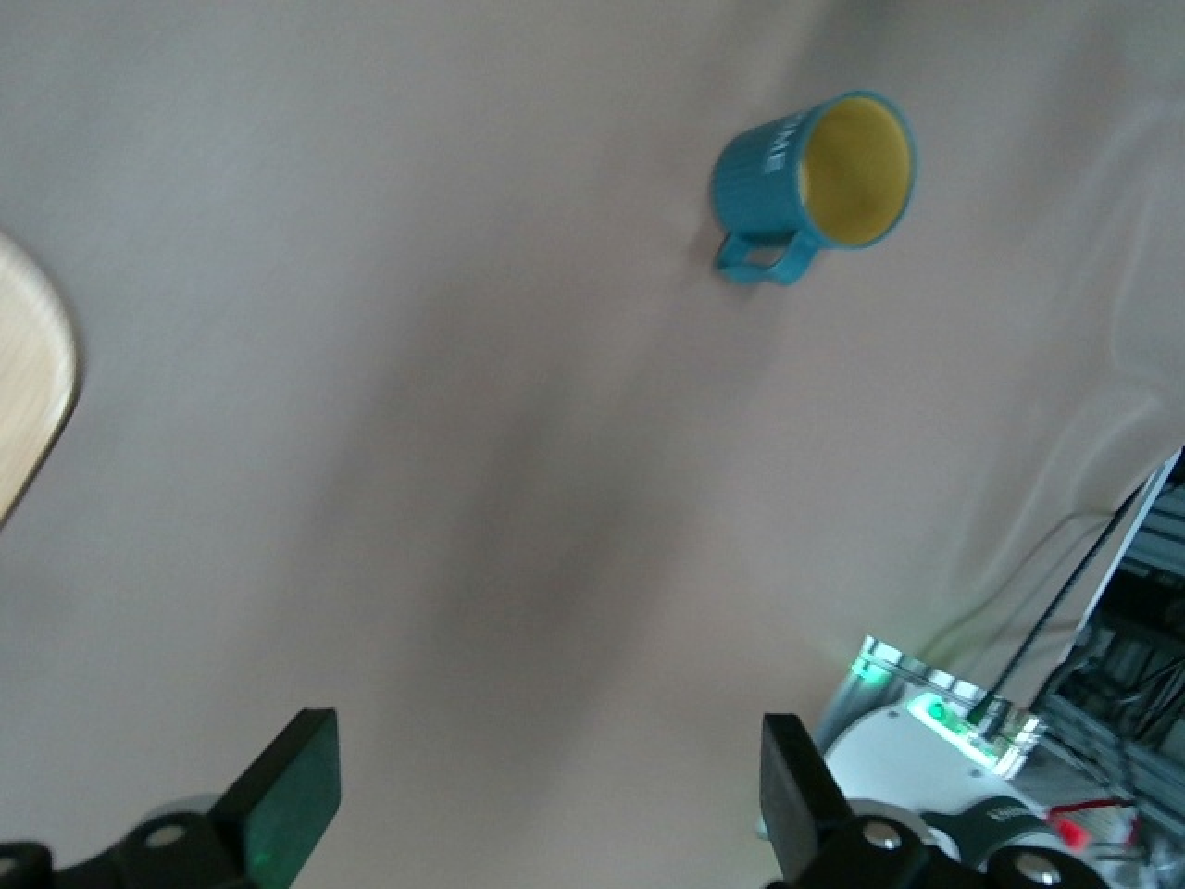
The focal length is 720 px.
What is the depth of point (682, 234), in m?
0.45
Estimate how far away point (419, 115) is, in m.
0.38
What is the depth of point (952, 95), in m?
0.51
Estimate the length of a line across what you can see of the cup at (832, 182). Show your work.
Real span ≈ 11.3 cm
Opposite edges: (722, 225), (914, 151)
Span in pixels = √((914 - 722)² + (225 - 151)²) = 206 px
